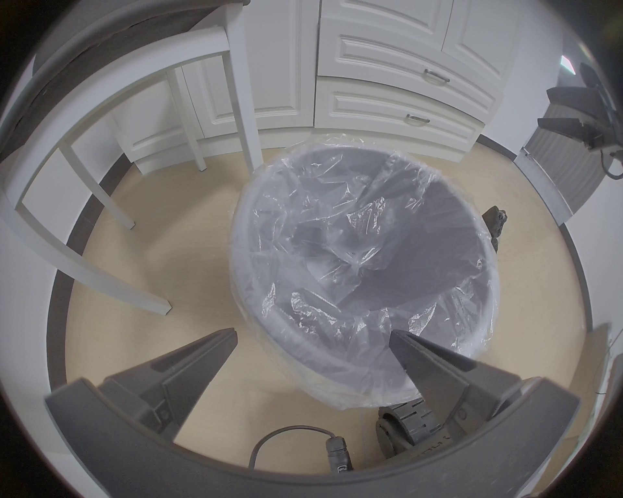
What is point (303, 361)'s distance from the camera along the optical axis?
7.7 centimetres

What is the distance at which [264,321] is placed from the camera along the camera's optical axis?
8.5 centimetres

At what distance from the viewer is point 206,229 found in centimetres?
39.6

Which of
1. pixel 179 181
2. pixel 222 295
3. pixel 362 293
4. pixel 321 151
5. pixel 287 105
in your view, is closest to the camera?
pixel 321 151

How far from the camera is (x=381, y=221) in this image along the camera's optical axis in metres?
0.21

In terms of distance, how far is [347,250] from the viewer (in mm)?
234

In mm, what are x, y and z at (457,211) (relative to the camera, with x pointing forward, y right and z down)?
(145, 160, -42)

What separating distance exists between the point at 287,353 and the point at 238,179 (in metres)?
0.55

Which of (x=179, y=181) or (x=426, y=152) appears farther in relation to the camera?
(x=426, y=152)

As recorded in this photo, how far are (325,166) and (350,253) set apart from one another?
4.90 inches

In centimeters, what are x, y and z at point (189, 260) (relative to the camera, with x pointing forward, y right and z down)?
(35.3, -29.6, 2.6)

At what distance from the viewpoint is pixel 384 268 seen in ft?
0.80

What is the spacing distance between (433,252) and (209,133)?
0.73 meters

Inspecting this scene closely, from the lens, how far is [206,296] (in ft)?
1.04

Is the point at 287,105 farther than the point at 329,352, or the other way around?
the point at 287,105

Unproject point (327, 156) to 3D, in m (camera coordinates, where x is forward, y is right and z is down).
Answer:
(0.165, 0.018, -0.100)

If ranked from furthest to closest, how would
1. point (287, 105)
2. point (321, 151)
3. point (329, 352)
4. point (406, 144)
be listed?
point (406, 144) → point (287, 105) → point (321, 151) → point (329, 352)

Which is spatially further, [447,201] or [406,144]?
[406,144]

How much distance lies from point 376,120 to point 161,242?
2.649ft

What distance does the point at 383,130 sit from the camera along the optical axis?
532mm

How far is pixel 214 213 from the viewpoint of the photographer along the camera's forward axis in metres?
0.42

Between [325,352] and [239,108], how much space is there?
30.2 cm
